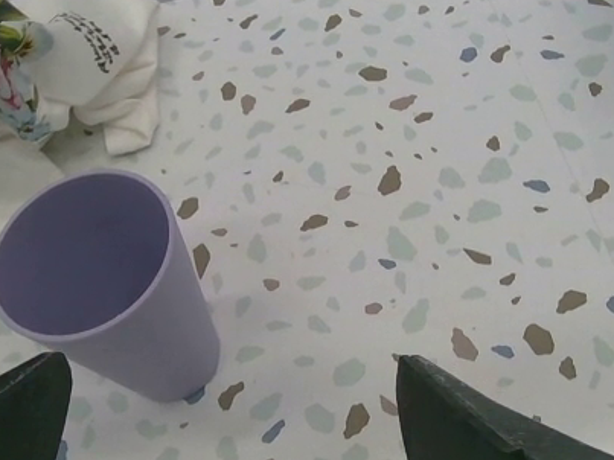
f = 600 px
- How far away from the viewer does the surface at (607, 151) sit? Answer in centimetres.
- Around 39.6 cm.
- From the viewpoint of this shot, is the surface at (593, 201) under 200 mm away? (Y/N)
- N
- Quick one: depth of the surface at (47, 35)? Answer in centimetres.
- About 36.0 cm from the camera.
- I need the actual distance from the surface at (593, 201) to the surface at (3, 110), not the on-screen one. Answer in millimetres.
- They're about 372 mm apart.
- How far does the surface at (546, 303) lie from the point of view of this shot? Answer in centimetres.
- Looks like 34.4 cm.
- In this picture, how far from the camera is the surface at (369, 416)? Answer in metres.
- Roughly 0.321 m from the viewpoint.
